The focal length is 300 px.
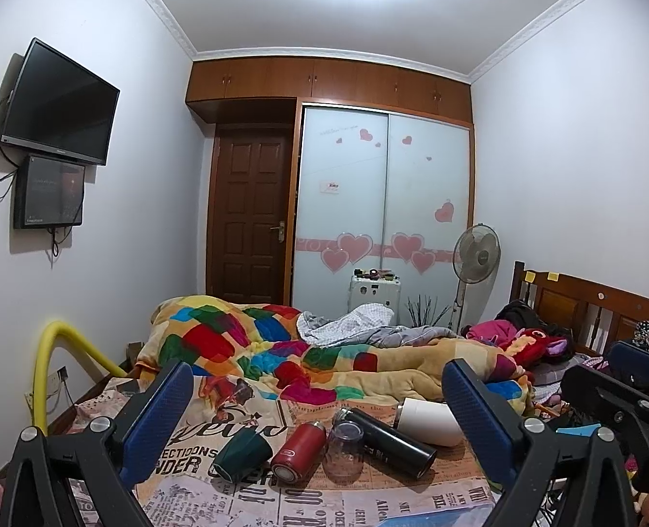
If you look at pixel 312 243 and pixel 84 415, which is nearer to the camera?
pixel 84 415

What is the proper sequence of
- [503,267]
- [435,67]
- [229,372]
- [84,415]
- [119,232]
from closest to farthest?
1. [84,415]
2. [229,372]
3. [119,232]
4. [503,267]
5. [435,67]

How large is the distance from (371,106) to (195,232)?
2.061 m

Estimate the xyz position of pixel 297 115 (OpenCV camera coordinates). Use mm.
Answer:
(-213, -1198, 2197)

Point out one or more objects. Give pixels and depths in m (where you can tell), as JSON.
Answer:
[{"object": "white cup", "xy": [429, 427], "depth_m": 0.460}, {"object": "yellow tube", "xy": [40, 368]}, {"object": "newspaper-print table", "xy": [308, 512], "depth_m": 0.326}, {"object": "dark green cup", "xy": [242, 457], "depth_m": 0.380}, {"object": "black flask", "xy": [390, 442], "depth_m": 0.427}, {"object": "clear glass", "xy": [344, 457]}]

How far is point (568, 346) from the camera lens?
0.957 meters

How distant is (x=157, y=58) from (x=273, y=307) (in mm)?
1935

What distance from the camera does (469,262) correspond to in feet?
6.118

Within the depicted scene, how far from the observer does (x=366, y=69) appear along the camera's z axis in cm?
216.4

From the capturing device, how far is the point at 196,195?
2.775m

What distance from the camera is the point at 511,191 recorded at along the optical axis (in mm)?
1766

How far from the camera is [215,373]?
30.59 inches

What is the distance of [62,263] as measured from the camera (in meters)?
0.995

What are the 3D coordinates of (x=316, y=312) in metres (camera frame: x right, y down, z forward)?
(-0.063, 0.396, 2.412)

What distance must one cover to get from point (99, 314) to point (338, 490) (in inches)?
62.46

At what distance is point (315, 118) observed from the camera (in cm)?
225.2

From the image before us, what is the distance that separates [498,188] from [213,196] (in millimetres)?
2625

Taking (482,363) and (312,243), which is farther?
(312,243)
